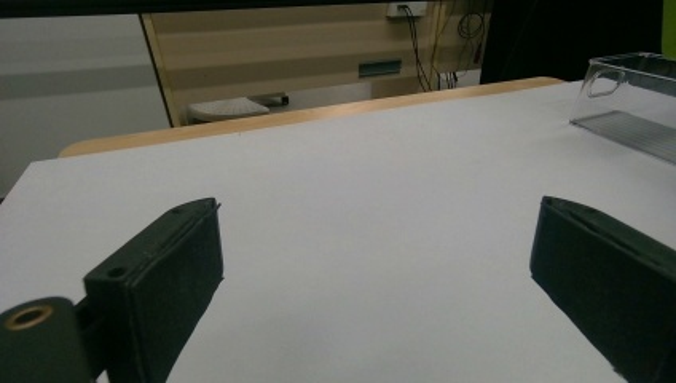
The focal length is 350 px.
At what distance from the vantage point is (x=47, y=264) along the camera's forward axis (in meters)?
0.224

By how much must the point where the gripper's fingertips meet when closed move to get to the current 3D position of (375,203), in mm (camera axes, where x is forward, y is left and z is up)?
(168, -20, -2)

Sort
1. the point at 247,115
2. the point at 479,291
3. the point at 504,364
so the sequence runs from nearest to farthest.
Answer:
1. the point at 504,364
2. the point at 479,291
3. the point at 247,115

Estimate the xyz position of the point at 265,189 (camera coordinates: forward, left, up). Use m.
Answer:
(0.300, 0.063, 0.002)

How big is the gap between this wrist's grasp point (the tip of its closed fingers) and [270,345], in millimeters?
105

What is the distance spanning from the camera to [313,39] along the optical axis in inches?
54.30

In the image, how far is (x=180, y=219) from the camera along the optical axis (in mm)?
80

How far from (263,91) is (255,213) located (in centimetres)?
125.5

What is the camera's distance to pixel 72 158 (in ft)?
1.132

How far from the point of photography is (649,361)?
0.065 metres

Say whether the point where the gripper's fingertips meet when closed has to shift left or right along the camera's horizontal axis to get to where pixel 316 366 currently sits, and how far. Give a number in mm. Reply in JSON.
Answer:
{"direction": "left", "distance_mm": 20}

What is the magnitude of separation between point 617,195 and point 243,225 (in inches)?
12.09

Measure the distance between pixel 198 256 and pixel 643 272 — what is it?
0.298 ft

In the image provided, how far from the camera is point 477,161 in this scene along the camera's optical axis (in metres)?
0.338

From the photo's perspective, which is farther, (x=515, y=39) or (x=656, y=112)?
(x=515, y=39)

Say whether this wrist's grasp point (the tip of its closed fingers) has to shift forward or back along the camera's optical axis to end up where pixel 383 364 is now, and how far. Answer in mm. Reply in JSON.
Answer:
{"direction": "forward", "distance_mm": 54}

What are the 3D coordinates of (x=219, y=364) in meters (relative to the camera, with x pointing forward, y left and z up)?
(0.168, 0.058, -0.085)

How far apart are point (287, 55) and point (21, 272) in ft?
4.283

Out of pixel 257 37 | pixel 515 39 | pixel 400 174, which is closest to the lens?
pixel 400 174

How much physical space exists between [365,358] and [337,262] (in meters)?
0.067

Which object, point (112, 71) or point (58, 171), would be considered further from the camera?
point (112, 71)

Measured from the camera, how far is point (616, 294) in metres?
0.071

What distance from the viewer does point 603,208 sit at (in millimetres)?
273

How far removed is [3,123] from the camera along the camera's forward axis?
3.671 feet

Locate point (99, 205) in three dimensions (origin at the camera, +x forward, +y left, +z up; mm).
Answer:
(279, 194, -11)

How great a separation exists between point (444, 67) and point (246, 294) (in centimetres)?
170.9

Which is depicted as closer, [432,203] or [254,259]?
[254,259]
